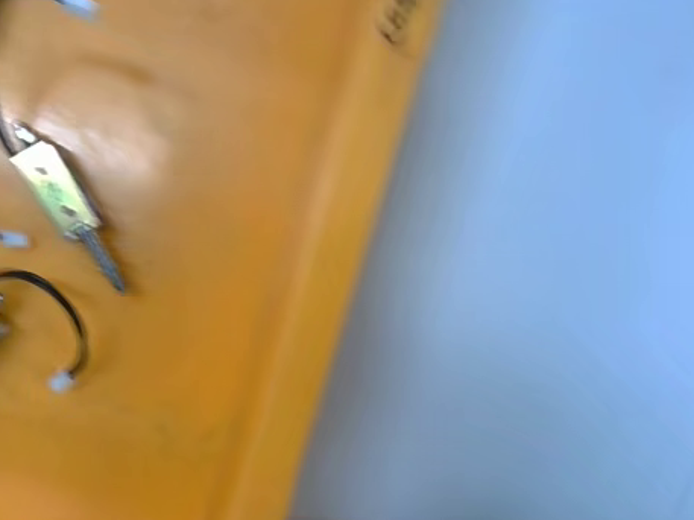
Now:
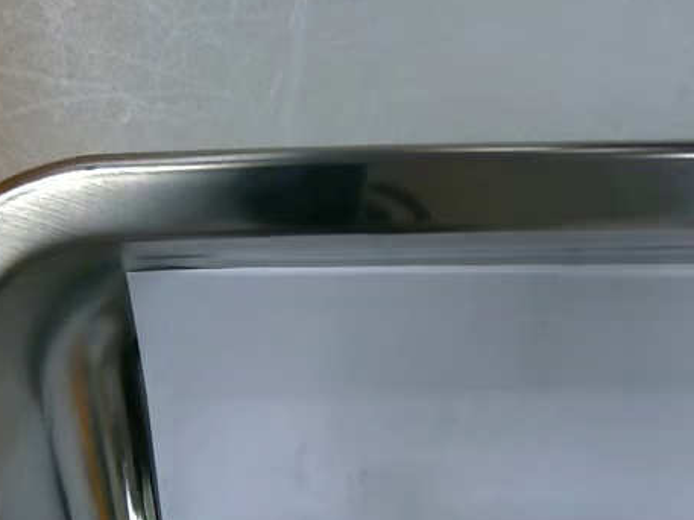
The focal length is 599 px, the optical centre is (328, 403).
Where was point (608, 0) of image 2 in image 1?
[596, 508]
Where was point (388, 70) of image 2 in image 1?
[506, 514]
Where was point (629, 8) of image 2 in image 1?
[603, 512]
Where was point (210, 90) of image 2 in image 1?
[435, 506]
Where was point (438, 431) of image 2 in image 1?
out of view
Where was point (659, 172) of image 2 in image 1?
out of view
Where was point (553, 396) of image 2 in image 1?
out of view
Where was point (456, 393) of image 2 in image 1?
out of view
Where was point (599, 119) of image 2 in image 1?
out of view
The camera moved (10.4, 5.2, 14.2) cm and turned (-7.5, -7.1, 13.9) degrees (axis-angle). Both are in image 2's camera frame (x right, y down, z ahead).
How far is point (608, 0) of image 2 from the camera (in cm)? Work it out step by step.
Match in image 1: (596, 508)
Lens distortion: small
With the camera's turn undone = (596, 508) rotated by (7.5, 7.1, -13.9) degrees = (697, 353)
Shift in y = 353 − 0 = 353 px
Pixels from centre = 353 − 403 = -50 px
Depth = (focal length × move down − pixels from centre × move ahead) ÷ shift = (599 × 5.2 − (-50) × 14.2) ÷ 353 = (3114.8 − (-710)) ÷ 353 = 3824.8 ÷ 353 = 10.8 cm
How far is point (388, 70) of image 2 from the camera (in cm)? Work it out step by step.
Match in image 1: (506, 514)
Lens distortion: small
With the camera's turn undone = (506, 514) rotated by (7.5, 7.1, -13.9) degrees = (600, 382)
Shift in y = 382 − 70 = 312 px
Pixels from centre = 382 − 403 = -21 px
Depth = (focal length × move down − pixels from centre × move ahead) ÷ shift = (599 × 5.2 − (-21) × 14.2) ÷ 312 = (3114.8 − (-298.2)) ÷ 312 = 3413 ÷ 312 = 10.9 cm
